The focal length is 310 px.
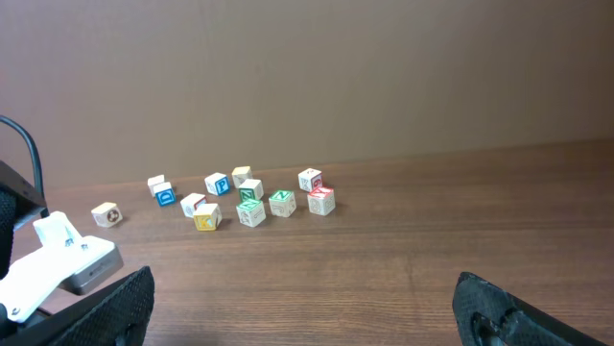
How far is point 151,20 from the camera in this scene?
0.555 metres

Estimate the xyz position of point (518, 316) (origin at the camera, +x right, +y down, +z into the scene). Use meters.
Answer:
(0.047, 0.032, 0.068)

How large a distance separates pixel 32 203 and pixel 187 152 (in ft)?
1.615

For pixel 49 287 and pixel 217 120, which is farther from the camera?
pixel 217 120

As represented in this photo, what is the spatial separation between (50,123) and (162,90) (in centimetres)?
27.5

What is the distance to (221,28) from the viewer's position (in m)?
0.551

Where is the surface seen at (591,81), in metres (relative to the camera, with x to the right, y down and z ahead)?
(0.493, -0.156, 0.529)

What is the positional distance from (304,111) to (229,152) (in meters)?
0.182

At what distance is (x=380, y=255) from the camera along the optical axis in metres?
0.372

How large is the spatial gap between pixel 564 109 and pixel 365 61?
14.49 inches

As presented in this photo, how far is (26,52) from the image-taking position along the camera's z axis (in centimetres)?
59.8

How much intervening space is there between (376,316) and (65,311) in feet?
0.926

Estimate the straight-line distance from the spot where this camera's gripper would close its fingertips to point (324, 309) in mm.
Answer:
242

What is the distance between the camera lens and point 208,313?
12.92 inches

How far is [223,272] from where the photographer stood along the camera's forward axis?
0.384 metres

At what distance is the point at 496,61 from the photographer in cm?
53.2

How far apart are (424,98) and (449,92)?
44 mm

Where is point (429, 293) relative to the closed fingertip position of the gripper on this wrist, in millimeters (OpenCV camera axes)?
(126, 87, 217)

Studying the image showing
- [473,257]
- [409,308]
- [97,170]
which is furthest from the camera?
[97,170]

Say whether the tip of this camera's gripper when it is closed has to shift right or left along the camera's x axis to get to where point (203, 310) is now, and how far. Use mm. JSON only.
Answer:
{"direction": "left", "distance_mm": 107}

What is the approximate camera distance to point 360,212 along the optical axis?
45.8cm

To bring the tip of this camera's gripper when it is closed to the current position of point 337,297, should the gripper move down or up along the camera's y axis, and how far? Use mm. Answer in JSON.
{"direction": "down", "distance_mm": 95}

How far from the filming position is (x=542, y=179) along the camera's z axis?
469 mm

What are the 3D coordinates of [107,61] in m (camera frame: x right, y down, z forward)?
(-0.377, -0.212, 0.593)

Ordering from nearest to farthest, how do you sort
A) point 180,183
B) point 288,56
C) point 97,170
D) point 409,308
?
point 409,308
point 288,56
point 180,183
point 97,170

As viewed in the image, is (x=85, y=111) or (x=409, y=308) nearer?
(x=409, y=308)

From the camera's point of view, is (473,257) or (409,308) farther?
(473,257)
